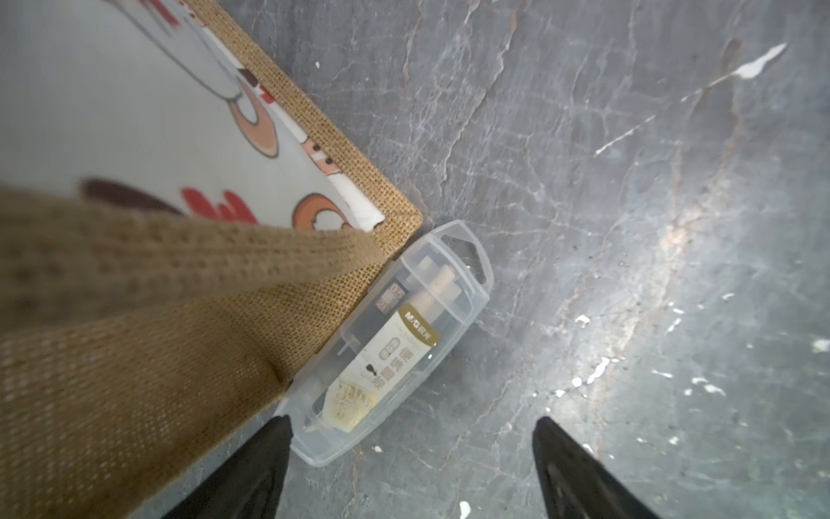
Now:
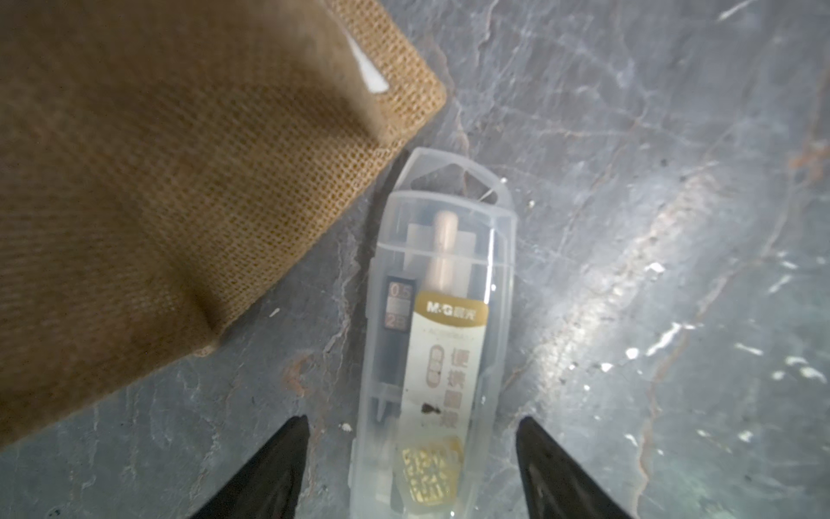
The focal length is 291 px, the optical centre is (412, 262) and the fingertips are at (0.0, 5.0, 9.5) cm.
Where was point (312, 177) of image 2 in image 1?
[341, 281]
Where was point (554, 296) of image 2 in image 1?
[514, 344]
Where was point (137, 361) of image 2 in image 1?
[243, 411]
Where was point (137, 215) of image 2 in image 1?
[241, 322]
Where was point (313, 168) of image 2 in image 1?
[341, 275]
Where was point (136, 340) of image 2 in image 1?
[241, 398]
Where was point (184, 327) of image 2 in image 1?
[265, 385]
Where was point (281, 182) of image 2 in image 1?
[322, 289]
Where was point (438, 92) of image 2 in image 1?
[417, 218]
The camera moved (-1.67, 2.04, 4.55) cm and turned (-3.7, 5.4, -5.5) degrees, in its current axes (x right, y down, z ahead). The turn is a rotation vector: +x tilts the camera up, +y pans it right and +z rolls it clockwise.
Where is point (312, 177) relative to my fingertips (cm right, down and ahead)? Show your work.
In image 1: (341, 281)
Lens distortion: small, but non-square pixels can throw off triangulation
Depth by eye ~ 9.1 cm
Right of the camera = (x - centre x) * depth / focal length = (312 - 412) * 9.1 / 291 = -3.1 cm
Down from the camera = (y - centre y) * depth / focal length = (177 - 262) * 9.1 / 291 = -2.7 cm
Offset = (right, down, depth) - fingertips = (-3.1, -2.7, 9.1) - (0.0, 5.0, 9.5) = (-3.1, -7.7, -0.4) cm
Between the fingers? no
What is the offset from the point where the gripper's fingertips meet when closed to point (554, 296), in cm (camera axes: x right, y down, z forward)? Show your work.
In image 1: (514, 344)
Lens distortion: small
With the camera's turn undone = (514, 344) rotated by (3.7, -5.4, 5.5) degrees = (476, 330)
Shift in x = 476 - 554 = -78 px
Pixels from centre = 476 - 412 = 64 px
Depth = (focal length * move right - pixels from centre * move ahead) / shift = (291 * (-1.67) - 64 * 4.55) / (-78) = (-485.97 - 291.2) / (-78) = -777.17 / (-78) = 10.0 cm
Right of the camera = (x - centre x) * depth / focal length = (554 - 412) * 10.0 / 291 = 4.9 cm
Down from the camera = (y - centre y) * depth / focal length = (296 - 262) * 10.0 / 291 = 1.2 cm
Offset = (right, down, depth) - fingertips = (4.9, 1.2, 10.0) - (0.0, 5.0, 9.5) = (4.9, -3.8, 0.5) cm
Between the fingers? no
